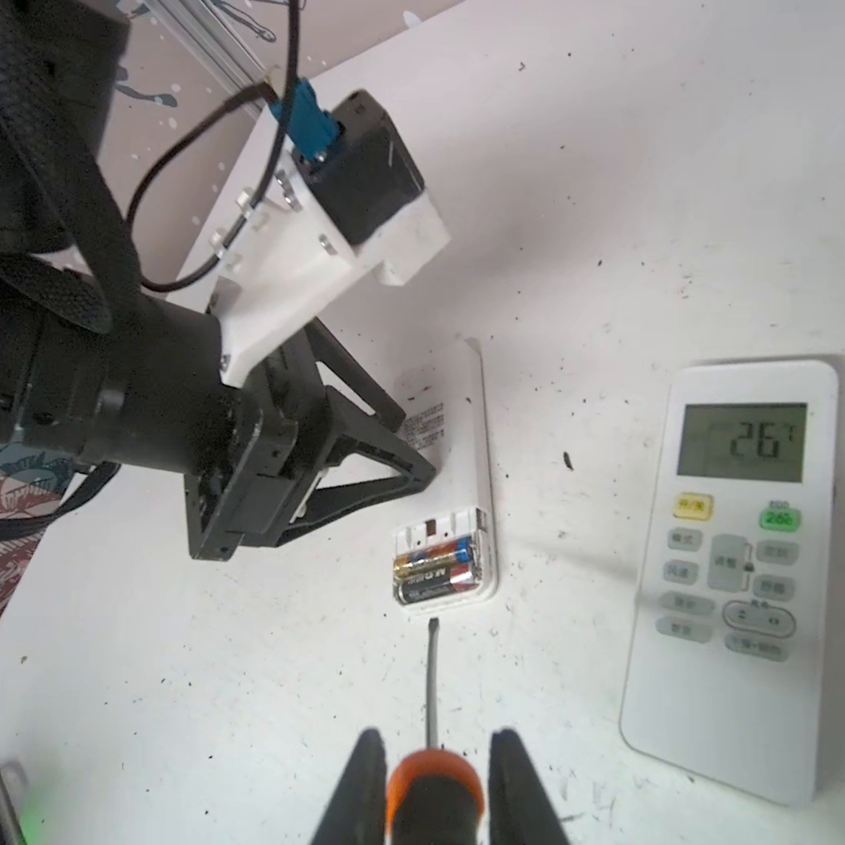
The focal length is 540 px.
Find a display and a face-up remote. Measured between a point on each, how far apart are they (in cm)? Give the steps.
Display: pixel (739, 440), depth: about 18.8 cm
Face-up remote: pixel (723, 684), depth: about 16.4 cm
Gap in the image plane: about 7.2 cm
Depth gap = 18.8 - 16.4 = 2.4 cm
Straight-line distance = sqrt(gap in the image plane^2 + depth gap^2) = sqrt(7.2^2 + 2.4^2) = 7.6 cm
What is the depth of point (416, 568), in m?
0.252
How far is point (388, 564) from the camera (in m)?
0.280
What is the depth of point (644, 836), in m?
0.174
